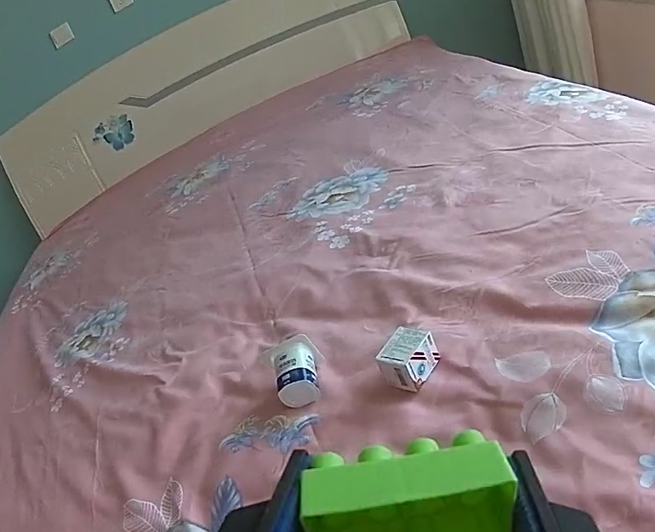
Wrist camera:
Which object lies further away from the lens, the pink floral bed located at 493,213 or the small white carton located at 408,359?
the pink floral bed
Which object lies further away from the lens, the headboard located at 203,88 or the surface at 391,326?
the headboard located at 203,88
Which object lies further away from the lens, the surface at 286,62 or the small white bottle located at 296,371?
the surface at 286,62
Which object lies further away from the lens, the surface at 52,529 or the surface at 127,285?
the surface at 127,285
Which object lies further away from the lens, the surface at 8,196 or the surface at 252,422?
the surface at 8,196
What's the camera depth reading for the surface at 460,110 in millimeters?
1241mm
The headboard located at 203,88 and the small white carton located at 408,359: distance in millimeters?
1811mm
